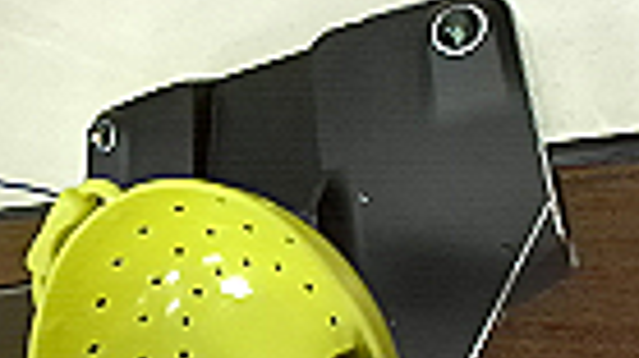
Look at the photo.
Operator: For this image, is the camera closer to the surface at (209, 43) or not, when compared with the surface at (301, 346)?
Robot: nope
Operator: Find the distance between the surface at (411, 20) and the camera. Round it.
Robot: 0.46 metres
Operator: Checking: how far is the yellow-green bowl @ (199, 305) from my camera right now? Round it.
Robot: 0.15 metres
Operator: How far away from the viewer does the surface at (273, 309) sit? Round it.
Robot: 0.14 metres
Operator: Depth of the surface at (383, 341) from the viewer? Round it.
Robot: 0.12 metres
